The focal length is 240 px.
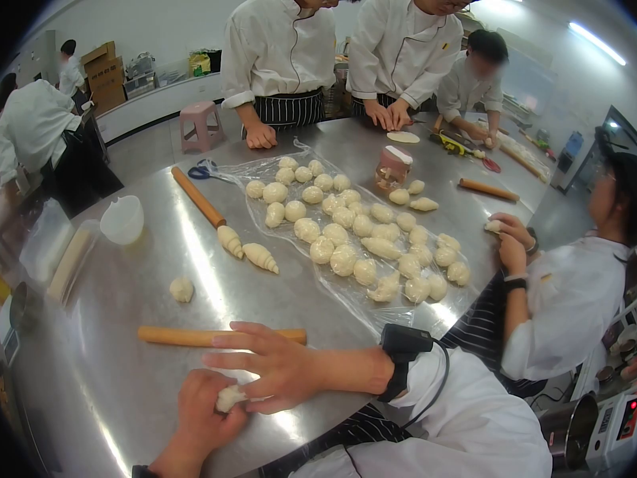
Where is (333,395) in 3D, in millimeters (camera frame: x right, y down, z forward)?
(21, 237, 316)

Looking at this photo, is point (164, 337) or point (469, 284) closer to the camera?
point (164, 337)

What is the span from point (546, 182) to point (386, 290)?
1.259 meters

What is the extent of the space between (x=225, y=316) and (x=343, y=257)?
23.9 centimetres

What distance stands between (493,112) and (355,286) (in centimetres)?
126.8

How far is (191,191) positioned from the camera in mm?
538

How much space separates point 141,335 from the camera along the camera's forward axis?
31.3 cm

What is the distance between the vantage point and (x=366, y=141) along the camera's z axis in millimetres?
931

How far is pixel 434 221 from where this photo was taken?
1.887 feet

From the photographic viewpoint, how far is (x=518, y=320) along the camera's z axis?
382 mm

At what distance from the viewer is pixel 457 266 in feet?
1.492

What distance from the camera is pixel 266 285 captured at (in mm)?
431

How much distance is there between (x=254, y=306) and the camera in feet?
1.333

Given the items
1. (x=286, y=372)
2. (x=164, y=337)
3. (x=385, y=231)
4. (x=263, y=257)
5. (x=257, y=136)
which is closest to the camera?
(x=286, y=372)

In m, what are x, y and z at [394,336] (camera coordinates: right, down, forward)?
(0.096, 0.125, 0.282)

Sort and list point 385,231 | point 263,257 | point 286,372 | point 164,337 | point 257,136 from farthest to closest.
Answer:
1. point 257,136
2. point 385,231
3. point 263,257
4. point 164,337
5. point 286,372

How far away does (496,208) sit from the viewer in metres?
0.626

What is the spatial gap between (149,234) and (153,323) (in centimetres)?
21.4

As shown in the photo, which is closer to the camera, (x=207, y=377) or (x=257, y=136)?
(x=207, y=377)

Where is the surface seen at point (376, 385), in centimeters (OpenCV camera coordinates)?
(7.6, 19.6, 27.7)

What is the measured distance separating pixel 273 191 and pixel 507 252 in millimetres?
600

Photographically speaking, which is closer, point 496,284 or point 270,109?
point 496,284

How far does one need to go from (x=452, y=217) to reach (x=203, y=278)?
61.8 cm
